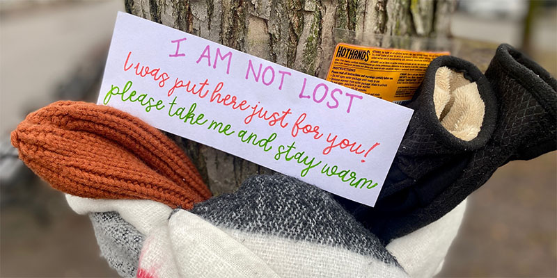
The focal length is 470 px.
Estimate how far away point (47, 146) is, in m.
0.390
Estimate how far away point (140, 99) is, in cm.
43.5
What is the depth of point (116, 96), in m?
0.438
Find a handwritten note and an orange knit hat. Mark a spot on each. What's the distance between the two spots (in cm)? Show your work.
Handwritten note: pixel (254, 107), depth ≈ 42.2 cm
Orange knit hat: pixel (106, 156), depth ≈ 41.3 cm
Offset across the image ≈ 13.6 cm
Depth offset = 42.2 − 41.3 = 0.9 cm
Straight-line distance = √(offset across the image² + depth offset²) = √(13.6² + 0.9²) = 13.6 cm
